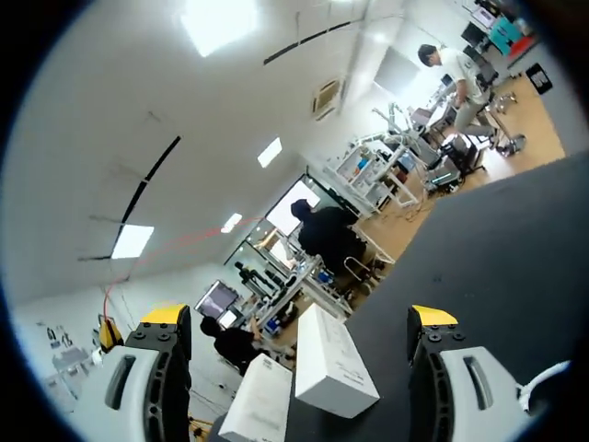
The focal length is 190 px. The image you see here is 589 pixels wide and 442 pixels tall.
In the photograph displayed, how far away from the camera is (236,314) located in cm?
233.8

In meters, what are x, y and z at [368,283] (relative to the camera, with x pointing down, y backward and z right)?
(0.554, -1.728, 0.663)

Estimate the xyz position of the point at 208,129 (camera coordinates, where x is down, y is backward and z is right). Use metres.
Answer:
(-1.132, -1.906, -1.074)

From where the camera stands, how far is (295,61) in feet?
6.353

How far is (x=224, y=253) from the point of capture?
5673 millimetres

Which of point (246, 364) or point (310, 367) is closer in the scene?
point (310, 367)

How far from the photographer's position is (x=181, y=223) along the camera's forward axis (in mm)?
2859

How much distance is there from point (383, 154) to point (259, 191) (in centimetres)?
344.1

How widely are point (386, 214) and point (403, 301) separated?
3.682 metres

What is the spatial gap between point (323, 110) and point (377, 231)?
9.662ft

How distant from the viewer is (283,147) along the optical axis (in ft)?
13.149

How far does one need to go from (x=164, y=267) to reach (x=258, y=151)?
2.978 metres

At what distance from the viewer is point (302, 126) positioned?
3.848 m

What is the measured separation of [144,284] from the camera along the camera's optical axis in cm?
248.3

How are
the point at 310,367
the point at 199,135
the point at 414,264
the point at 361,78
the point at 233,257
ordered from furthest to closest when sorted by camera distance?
the point at 233,257 → the point at 361,78 → the point at 199,135 → the point at 414,264 → the point at 310,367

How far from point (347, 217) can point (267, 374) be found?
1.467m

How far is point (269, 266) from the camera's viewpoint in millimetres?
5867

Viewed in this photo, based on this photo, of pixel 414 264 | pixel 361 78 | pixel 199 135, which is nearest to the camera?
pixel 414 264

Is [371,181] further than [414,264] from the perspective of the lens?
Yes

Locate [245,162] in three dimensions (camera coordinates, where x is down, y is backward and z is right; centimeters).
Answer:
(-111.8, -323.5, -96.5)

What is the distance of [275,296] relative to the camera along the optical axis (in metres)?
1.923

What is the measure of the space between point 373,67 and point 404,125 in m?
2.227

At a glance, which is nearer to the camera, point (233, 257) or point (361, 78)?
point (361, 78)
